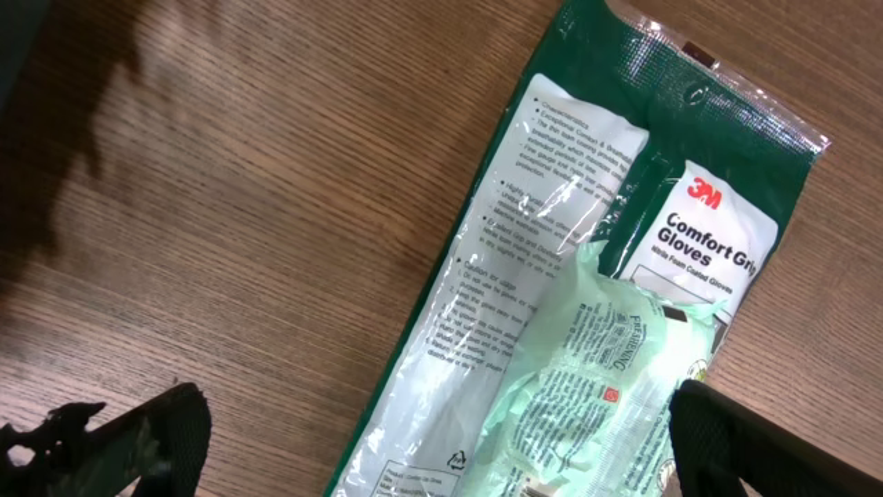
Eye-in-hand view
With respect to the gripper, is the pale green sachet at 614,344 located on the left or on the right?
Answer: right
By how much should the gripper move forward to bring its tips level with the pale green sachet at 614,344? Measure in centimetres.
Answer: approximately 4.9cm
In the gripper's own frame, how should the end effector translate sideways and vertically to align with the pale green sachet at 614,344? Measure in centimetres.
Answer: right: 5.8cm, down: 2.2cm
